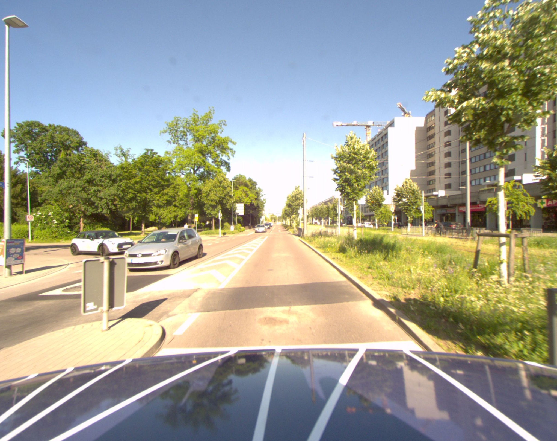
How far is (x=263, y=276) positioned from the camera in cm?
769

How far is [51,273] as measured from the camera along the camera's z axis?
966 cm

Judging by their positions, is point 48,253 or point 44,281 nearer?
point 44,281

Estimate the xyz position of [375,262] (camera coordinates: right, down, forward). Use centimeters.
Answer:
(318, 138, 813)

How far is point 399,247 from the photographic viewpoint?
1079 cm

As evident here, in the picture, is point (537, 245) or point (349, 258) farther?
point (537, 245)

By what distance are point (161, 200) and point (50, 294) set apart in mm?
26304

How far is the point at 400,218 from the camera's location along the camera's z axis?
77830 mm

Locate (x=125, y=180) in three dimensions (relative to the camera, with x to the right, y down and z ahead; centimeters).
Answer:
(-1942, -499, 3159)

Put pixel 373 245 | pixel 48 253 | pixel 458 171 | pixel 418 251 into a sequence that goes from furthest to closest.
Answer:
pixel 458 171, pixel 48 253, pixel 373 245, pixel 418 251

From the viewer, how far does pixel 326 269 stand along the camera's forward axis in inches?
329

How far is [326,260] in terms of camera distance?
966cm

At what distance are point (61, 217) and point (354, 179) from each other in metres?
31.6

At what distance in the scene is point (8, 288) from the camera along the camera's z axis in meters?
7.40

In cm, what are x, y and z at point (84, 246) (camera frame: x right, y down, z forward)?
(-1097, 149, 1403)

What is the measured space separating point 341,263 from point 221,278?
4.20 meters

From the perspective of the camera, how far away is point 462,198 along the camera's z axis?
45.8m

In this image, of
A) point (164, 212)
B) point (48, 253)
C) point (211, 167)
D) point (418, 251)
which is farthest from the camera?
point (164, 212)

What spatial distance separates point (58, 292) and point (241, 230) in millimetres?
38042

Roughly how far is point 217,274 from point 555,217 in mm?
51655

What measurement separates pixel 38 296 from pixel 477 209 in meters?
56.3

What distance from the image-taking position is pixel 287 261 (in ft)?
34.1

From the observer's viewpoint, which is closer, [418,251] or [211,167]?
[418,251]
